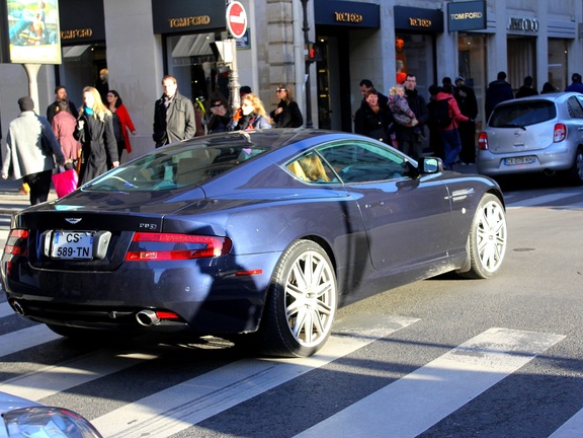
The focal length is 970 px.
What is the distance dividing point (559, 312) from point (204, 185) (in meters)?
2.82

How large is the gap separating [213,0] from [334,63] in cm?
501

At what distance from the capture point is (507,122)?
16.5m

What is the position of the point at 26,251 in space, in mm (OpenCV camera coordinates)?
(-1662, 207, 6062)

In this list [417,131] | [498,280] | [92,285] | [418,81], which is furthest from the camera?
[418,81]

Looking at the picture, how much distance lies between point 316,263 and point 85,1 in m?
17.6

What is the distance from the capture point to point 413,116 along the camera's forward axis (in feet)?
52.1

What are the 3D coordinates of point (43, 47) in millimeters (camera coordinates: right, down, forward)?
(-3988, -2754, 15495)

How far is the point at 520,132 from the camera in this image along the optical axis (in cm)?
1629

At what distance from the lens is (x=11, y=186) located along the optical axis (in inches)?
826

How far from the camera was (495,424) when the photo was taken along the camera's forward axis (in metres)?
4.76

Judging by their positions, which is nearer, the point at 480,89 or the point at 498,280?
the point at 498,280

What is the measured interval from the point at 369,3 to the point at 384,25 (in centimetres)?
78

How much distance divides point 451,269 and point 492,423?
10.7ft

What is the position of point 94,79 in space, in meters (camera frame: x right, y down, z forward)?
(-4.68, -3.31, 22.96)

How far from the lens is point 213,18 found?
805 inches

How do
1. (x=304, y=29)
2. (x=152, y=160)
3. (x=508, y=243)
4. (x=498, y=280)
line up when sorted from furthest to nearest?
1. (x=304, y=29)
2. (x=508, y=243)
3. (x=498, y=280)
4. (x=152, y=160)

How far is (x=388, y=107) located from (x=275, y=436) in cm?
1130

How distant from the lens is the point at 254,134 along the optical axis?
7217 mm

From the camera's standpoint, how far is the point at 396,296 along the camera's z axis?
7954mm

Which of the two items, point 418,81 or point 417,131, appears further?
point 418,81

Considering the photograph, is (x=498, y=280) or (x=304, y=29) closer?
(x=498, y=280)

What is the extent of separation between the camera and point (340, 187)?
683 centimetres
